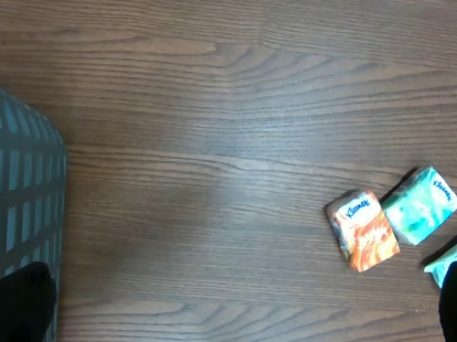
> Width of the orange packet greater than 79 millimetres? Return a boolean.
false
> What is the maximum extent of the orange packet, in mm?
I'd guess 78 millimetres.
> how far away is the orange packet from the camera in this shot
(in mm)
Roughly 375 millimetres from the viewpoint.
